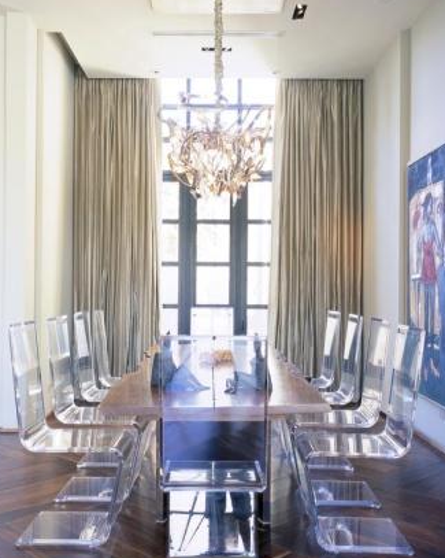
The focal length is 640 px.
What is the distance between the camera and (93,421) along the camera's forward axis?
11.7ft

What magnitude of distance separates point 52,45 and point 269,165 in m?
2.76

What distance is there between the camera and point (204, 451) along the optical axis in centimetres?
287

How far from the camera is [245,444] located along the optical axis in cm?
287

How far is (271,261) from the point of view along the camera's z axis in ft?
23.6

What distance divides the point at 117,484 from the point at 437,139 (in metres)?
3.46

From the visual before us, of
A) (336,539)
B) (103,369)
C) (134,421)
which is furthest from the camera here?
(103,369)

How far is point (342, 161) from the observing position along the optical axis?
7063 mm

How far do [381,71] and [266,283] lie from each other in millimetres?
2648

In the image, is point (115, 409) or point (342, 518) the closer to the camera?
point (115, 409)

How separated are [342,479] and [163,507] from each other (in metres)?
1.34

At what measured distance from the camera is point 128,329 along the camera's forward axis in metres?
7.09

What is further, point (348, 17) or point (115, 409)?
point (348, 17)

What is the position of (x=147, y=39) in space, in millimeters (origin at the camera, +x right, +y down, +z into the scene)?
(-705, -2242, 5813)

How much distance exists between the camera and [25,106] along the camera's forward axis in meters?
5.30

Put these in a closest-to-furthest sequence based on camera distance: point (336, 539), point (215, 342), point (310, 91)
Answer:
point (215, 342)
point (336, 539)
point (310, 91)

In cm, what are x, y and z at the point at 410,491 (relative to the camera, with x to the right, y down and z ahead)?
(114, 128, 396)

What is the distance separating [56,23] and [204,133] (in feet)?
6.76

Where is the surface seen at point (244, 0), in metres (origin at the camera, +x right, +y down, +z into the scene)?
(0.17, -2.19, 4.90)

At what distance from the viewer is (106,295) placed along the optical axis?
7.13 meters

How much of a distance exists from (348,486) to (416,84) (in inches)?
132

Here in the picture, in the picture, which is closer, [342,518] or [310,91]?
[342,518]

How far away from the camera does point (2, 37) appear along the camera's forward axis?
5313 mm
